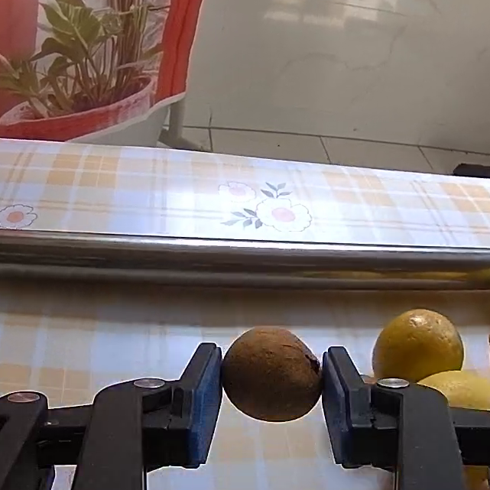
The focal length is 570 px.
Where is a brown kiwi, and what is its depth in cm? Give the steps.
Location: (272, 373)
Opposite edges: (272, 326), (272, 422)
Apparent size = 422 - 326 = 96 px
Physical size ≈ 2.5 cm
Depth = focal length × physical size / apparent size = 570 × 2.5 / 96 = 14.8 cm
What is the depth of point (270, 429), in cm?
25.7
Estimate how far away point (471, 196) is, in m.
0.472
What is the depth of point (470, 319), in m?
0.342
